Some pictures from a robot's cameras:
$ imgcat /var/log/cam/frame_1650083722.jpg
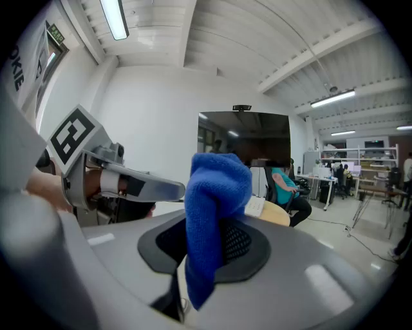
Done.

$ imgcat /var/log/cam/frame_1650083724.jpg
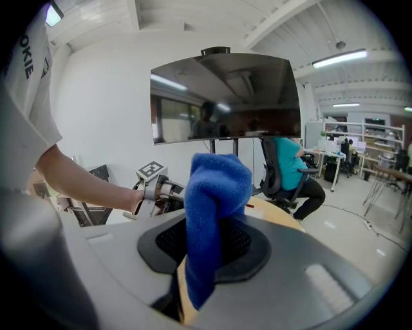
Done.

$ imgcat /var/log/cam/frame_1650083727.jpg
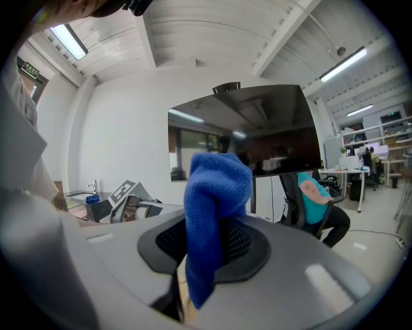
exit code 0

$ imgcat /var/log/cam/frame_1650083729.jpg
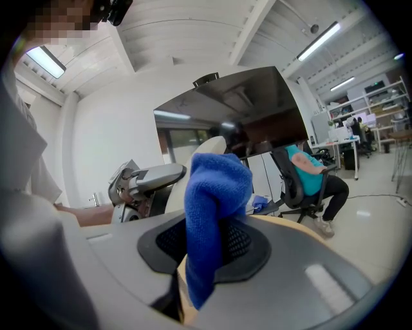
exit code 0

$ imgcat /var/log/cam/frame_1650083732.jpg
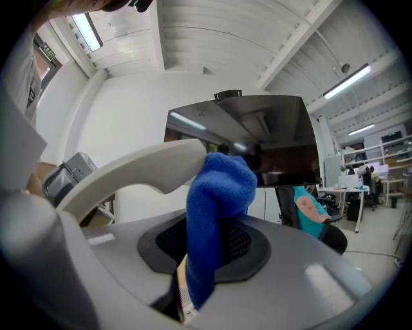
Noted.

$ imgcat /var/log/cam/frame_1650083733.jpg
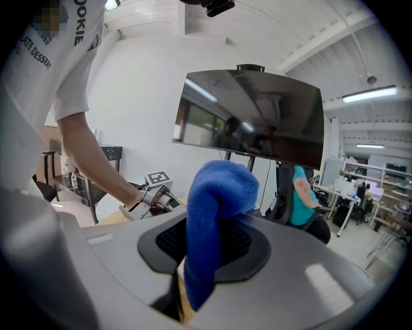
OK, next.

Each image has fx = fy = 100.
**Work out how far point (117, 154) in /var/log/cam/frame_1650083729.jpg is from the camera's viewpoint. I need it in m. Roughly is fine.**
1.0 m

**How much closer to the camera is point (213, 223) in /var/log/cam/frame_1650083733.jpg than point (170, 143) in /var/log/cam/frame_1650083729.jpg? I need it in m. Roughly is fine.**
0.7 m

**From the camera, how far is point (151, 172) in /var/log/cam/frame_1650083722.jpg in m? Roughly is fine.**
1.3 m

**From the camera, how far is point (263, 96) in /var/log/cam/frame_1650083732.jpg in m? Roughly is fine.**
0.6 m

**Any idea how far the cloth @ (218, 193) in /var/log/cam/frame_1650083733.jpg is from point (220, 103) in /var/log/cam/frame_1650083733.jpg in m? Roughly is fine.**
0.8 m

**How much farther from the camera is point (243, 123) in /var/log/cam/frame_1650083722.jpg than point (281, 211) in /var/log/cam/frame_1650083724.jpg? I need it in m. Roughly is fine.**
0.8 m

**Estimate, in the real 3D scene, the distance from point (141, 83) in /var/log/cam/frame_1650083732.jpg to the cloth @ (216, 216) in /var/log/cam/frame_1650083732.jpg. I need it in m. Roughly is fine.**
2.0 m

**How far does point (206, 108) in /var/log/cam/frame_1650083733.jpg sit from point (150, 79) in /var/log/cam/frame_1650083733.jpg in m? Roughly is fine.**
1.0 m

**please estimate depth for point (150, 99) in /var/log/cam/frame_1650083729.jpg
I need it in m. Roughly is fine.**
1.1 m

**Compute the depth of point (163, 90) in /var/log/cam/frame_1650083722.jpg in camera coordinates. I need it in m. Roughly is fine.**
1.3 m

